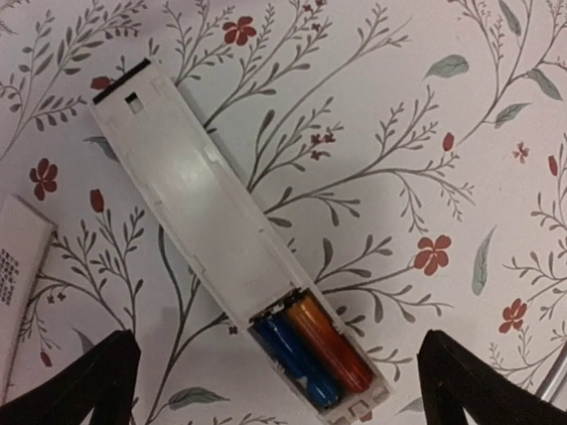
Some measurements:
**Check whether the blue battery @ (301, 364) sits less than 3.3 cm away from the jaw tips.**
yes

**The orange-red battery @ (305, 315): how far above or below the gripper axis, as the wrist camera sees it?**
0.5 cm up

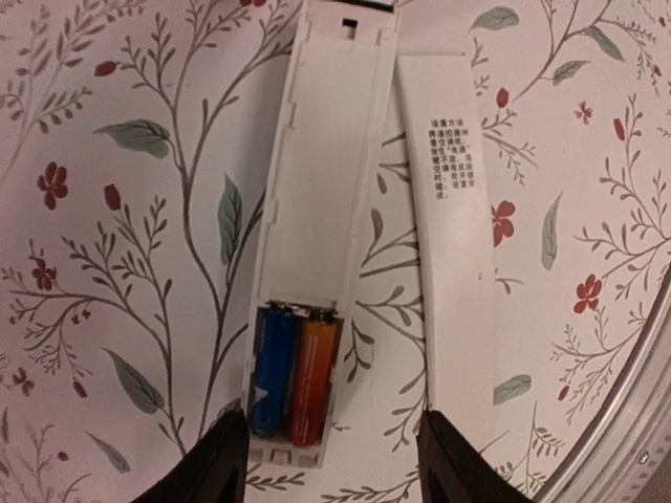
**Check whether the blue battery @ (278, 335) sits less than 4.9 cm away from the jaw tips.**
yes

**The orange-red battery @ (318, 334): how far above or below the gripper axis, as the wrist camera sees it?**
2.2 cm up

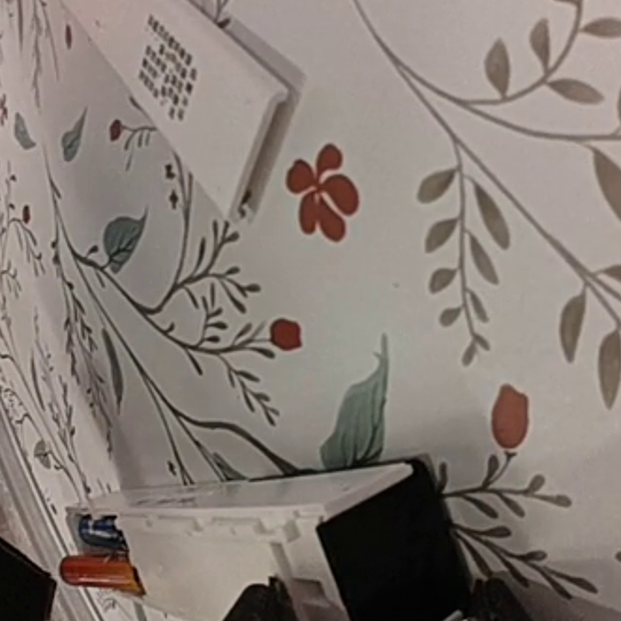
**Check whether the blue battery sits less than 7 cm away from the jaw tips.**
no

